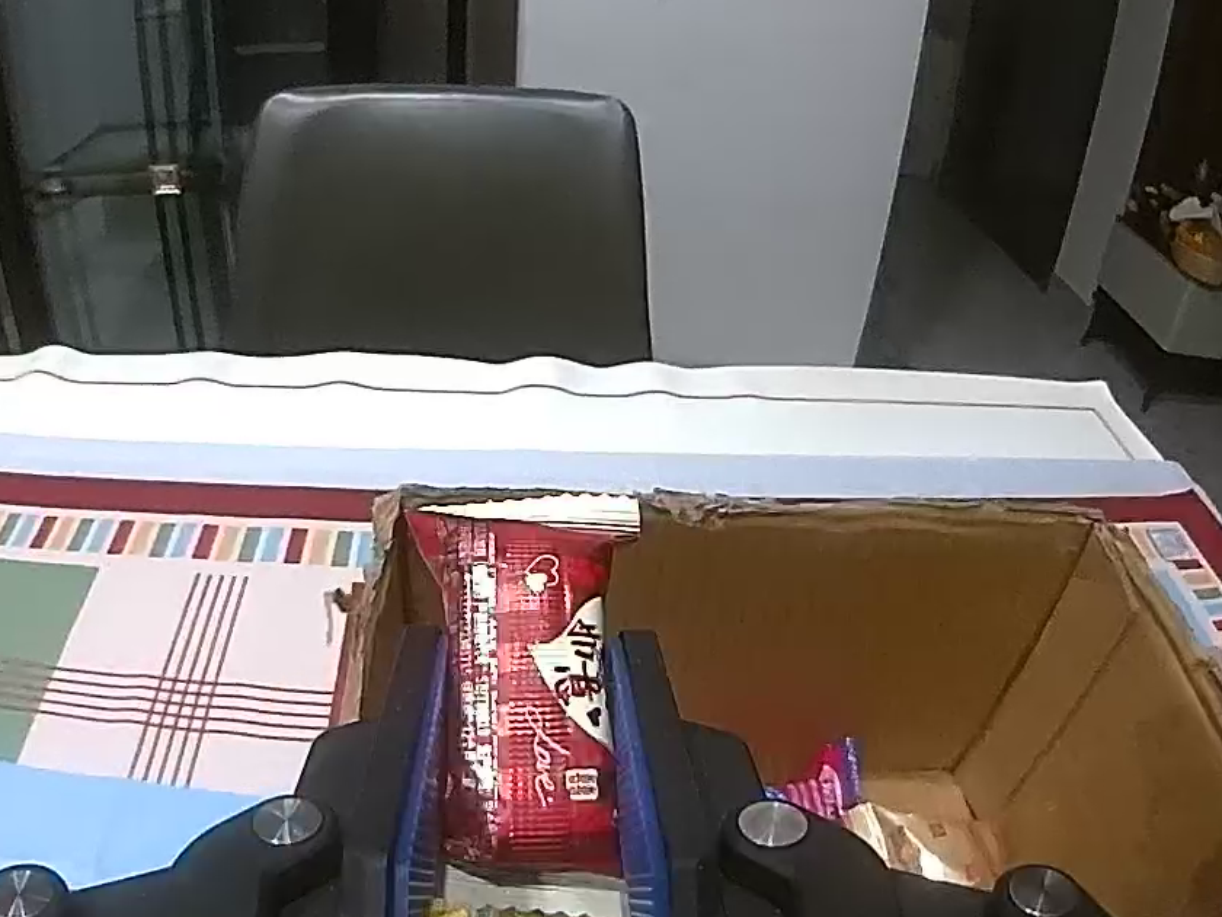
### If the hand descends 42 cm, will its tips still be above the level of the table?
no

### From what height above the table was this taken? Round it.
~30 cm

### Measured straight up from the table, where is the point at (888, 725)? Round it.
~5 cm

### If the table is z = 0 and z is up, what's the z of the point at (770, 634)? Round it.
~10 cm

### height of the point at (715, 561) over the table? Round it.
~13 cm

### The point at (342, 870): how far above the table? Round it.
~23 cm

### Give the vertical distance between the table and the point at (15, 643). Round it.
~0 cm

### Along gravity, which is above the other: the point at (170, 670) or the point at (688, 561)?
the point at (688, 561)

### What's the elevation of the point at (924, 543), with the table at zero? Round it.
~14 cm

